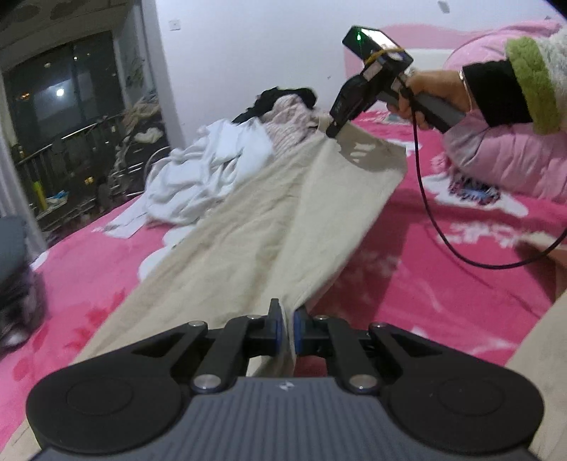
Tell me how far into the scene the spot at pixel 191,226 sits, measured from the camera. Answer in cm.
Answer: 46.7 cm, roughly.
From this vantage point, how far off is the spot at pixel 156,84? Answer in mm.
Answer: Looks like 1559 mm.
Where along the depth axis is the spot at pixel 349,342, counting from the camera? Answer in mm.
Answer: 82 mm from the camera.
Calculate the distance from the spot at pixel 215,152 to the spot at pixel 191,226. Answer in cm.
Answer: approx 16.3 cm
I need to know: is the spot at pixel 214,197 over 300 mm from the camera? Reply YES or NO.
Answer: YES
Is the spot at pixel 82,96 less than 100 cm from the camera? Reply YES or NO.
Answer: NO
